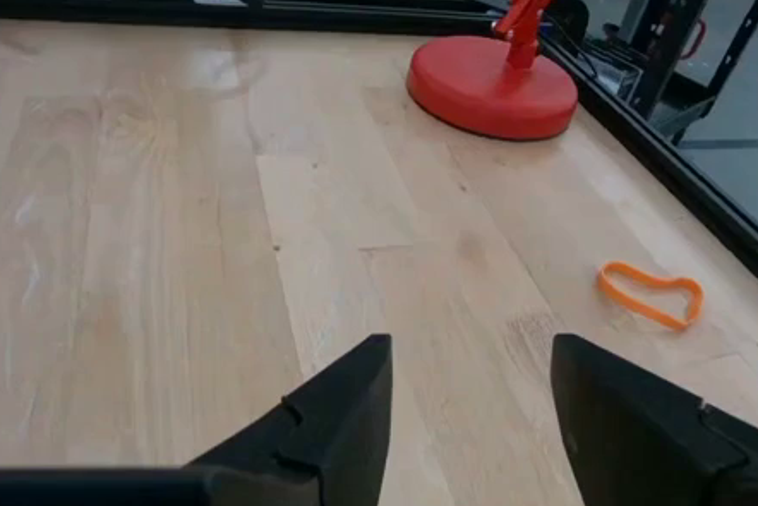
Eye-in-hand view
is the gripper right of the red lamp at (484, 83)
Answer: no
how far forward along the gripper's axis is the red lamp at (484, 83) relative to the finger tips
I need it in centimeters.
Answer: 37.1
